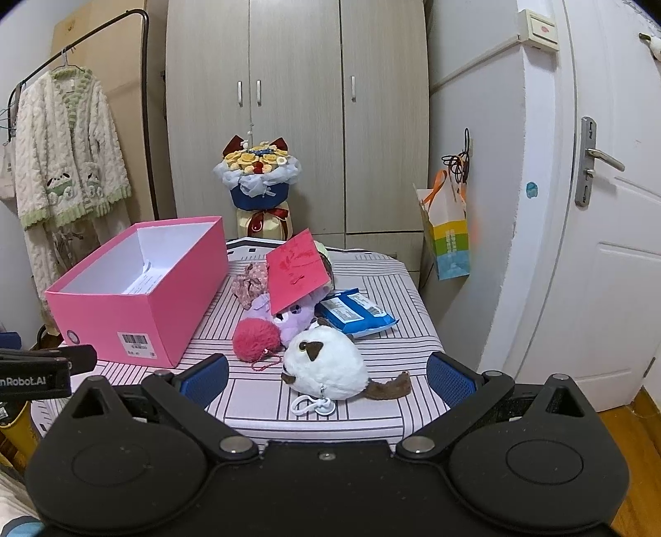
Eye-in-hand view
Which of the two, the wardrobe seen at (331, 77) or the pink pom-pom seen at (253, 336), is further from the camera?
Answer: wardrobe
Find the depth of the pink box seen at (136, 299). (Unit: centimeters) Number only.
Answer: 29.0
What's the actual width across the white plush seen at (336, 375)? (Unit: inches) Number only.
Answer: 2.9
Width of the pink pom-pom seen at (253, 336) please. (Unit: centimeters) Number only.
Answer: 5.9
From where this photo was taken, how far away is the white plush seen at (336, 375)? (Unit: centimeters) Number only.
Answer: 28.5
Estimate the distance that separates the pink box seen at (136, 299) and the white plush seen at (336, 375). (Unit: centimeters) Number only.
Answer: 22.7
